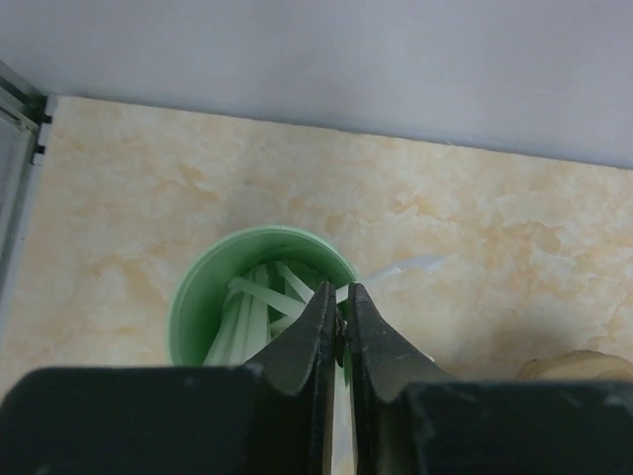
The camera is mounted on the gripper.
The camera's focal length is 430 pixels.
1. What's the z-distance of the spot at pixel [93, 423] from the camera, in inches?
around 1.3 inches
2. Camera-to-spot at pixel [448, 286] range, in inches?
around 15.0 inches
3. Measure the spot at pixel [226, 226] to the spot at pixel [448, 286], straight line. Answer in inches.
around 8.1 inches
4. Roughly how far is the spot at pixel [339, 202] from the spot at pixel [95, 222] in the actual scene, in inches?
around 8.4 inches
